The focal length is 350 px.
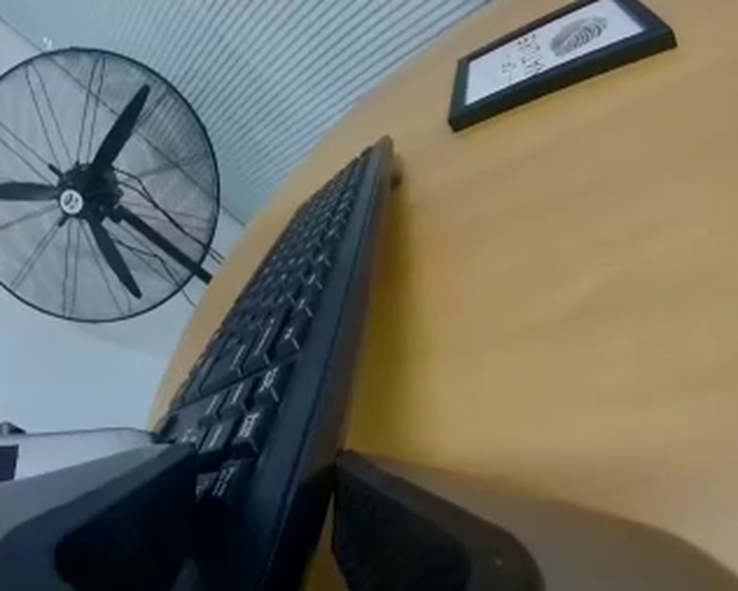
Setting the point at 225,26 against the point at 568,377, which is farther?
the point at 225,26

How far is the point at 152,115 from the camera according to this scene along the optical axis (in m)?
0.68

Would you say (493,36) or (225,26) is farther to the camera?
(225,26)

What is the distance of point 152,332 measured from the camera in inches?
41.16

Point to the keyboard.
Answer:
(297, 314)

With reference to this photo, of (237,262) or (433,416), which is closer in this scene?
(433,416)

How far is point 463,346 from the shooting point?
0.614 feet

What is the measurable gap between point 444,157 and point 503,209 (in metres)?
0.11

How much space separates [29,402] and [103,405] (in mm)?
244

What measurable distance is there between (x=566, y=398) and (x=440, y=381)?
60mm

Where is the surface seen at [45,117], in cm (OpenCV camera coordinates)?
(-74.8, -43.7, 55.0)

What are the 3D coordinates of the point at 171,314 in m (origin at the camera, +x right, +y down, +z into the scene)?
(-0.676, 0.073, 1.092)

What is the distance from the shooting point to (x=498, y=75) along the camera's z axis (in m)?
0.31

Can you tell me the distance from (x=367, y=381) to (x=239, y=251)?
1.206ft

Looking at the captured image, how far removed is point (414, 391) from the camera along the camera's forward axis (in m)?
0.19

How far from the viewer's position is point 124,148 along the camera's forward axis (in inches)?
27.38

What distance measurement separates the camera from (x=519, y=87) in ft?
0.91

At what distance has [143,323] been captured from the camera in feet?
3.35
